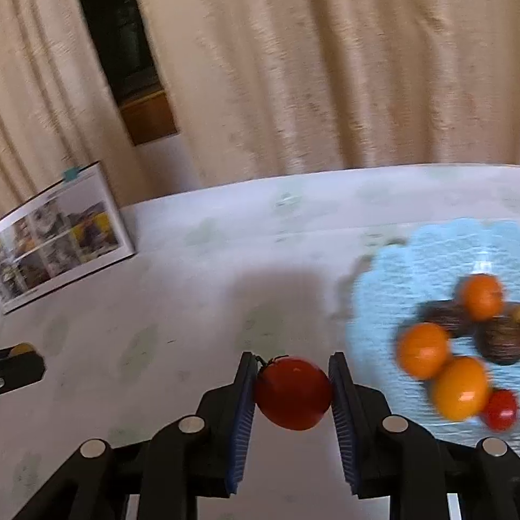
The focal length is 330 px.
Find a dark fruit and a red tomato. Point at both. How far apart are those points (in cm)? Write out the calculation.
Dark fruit: at (500, 341), depth ≈ 19.5 cm
Red tomato: at (292, 390), depth ≈ 10.8 cm
Difference in the image plane ≈ 14.8 cm
Depth difference = 19.5 − 10.8 = 8.7 cm
Total distance = √(difference in the image plane² + depth difference²) = √(14.8² + 8.7²) = 17.2 cm
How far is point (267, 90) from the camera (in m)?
0.50
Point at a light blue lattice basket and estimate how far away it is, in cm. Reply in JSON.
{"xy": [447, 247], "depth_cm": 25.6}
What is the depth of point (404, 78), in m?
0.53
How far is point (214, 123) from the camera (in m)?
0.61
